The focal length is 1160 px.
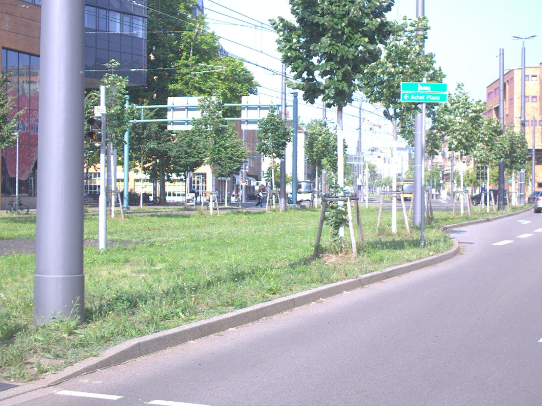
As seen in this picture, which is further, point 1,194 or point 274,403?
point 1,194

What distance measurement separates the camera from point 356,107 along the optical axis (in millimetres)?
19934

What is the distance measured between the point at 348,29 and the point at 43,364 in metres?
11.5

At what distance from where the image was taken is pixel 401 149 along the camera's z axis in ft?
103

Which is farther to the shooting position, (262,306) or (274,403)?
(262,306)

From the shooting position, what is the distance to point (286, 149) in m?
67.8

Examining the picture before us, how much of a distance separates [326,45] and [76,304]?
997 cm

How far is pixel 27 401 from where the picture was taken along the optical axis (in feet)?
25.8

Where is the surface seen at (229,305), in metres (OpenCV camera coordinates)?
(-0.45, 1.11, 12.61)

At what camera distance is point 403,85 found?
3073 cm

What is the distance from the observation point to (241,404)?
7.93 meters

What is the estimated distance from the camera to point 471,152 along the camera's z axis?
175 ft

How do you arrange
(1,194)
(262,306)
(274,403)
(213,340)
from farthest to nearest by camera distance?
1. (1,194)
2. (262,306)
3. (213,340)
4. (274,403)

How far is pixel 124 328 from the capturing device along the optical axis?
35.3 feet

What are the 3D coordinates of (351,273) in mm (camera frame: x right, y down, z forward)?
(1191, 1040, 17084)

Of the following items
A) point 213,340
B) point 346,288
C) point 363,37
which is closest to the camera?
point 213,340

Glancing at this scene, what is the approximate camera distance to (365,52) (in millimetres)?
19427

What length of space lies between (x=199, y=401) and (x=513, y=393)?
7.65 ft

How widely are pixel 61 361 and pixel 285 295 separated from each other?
5.12m

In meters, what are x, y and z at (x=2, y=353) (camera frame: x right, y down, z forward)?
(-2.12, 1.18, 9.17)

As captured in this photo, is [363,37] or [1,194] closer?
[363,37]

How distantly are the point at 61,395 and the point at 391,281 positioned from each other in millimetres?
9758

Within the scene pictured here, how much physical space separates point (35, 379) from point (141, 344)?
1460mm
